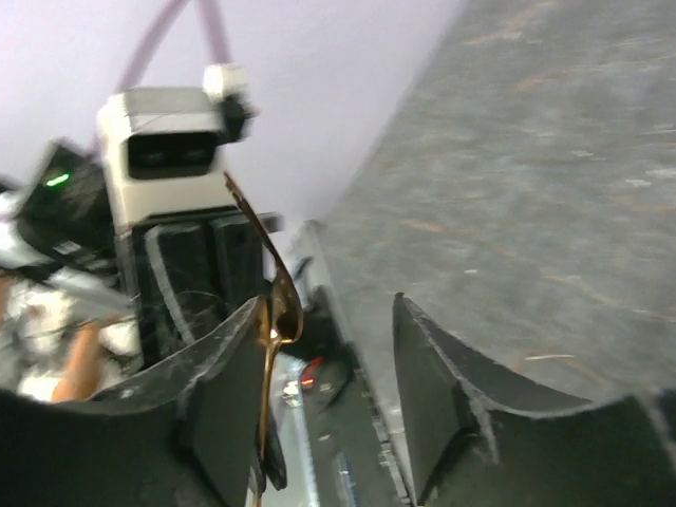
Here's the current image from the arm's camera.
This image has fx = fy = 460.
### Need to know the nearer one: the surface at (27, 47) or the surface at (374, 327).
surface at (374, 327)

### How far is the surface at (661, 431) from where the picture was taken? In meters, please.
0.033

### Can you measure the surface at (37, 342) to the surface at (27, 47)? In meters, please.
0.439

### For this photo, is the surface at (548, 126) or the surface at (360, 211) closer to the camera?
surface at (548, 126)

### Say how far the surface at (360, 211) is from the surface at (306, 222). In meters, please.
0.211

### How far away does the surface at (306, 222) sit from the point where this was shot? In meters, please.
0.854

